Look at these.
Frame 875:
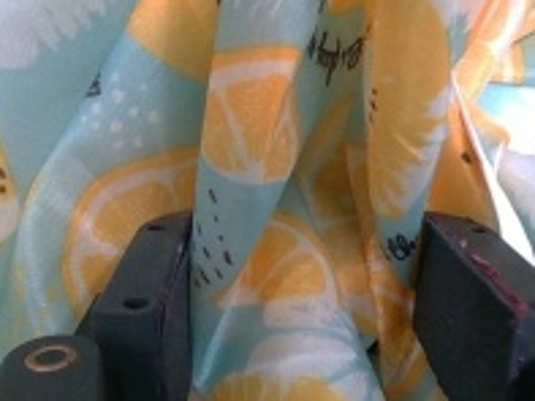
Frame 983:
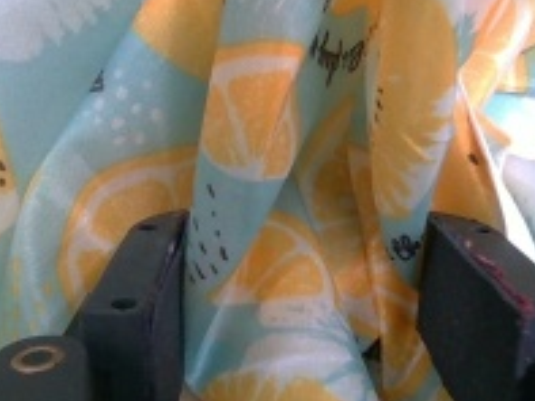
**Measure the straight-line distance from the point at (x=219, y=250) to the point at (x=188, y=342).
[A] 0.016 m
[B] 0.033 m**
[A]

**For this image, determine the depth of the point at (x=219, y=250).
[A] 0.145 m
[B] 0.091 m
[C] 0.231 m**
[B]

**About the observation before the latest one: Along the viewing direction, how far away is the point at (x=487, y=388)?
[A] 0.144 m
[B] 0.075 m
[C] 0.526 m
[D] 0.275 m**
[B]

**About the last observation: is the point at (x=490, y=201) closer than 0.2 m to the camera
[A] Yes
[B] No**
[A]

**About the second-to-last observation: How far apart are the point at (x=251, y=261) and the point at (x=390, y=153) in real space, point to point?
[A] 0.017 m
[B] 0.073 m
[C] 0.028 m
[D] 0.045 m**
[C]

